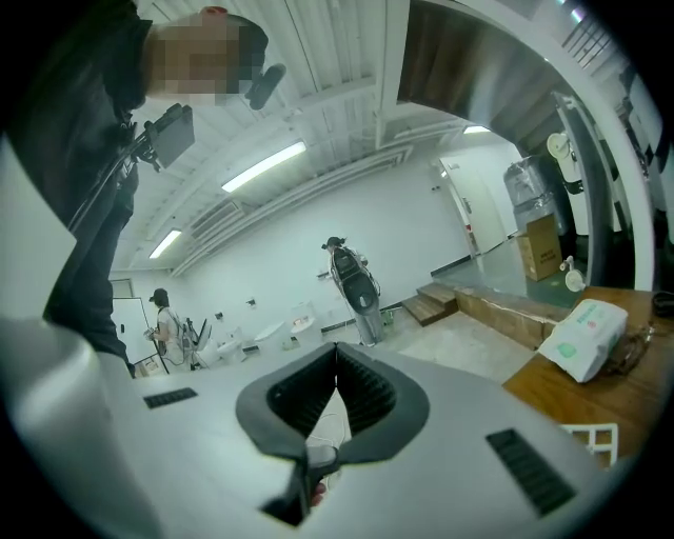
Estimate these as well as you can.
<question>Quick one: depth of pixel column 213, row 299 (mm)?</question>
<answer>3406 millimeters</answer>
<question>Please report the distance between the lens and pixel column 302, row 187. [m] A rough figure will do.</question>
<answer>2.58 meters</answer>
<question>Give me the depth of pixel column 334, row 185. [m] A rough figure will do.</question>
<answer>2.79 meters</answer>
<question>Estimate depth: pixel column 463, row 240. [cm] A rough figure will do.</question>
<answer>250 centimeters</answer>
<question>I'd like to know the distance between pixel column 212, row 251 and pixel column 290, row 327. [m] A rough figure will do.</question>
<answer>2.65 meters</answer>
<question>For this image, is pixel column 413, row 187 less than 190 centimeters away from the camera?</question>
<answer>no</answer>
